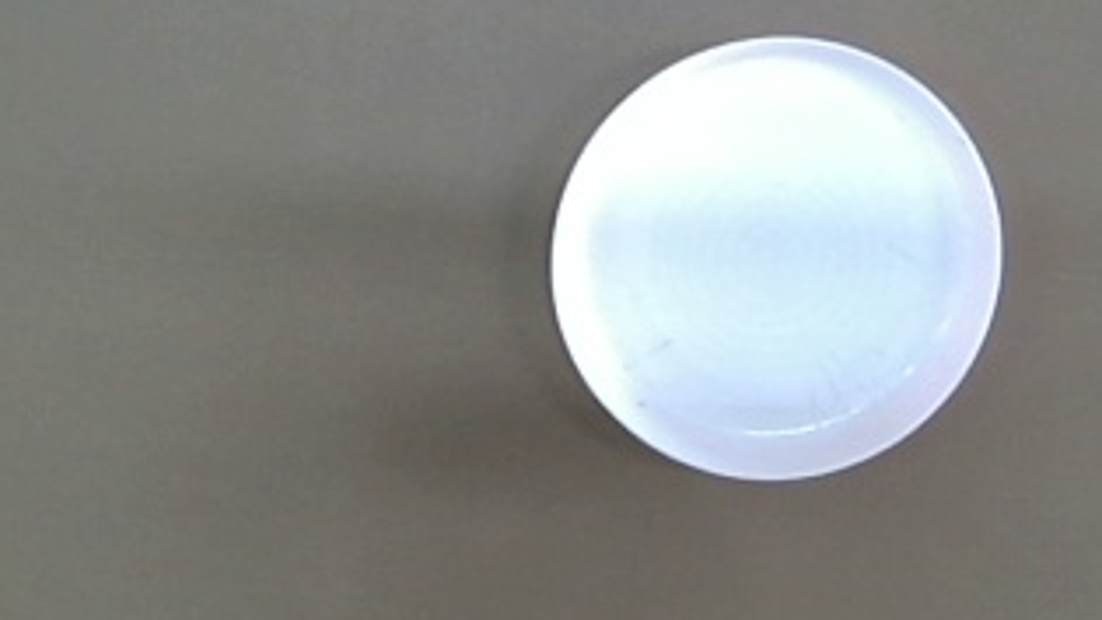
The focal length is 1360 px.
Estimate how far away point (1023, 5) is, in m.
0.56
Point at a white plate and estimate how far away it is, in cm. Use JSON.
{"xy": [778, 222], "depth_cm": 56.3}
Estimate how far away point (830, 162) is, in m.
0.56
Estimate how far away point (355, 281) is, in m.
0.57
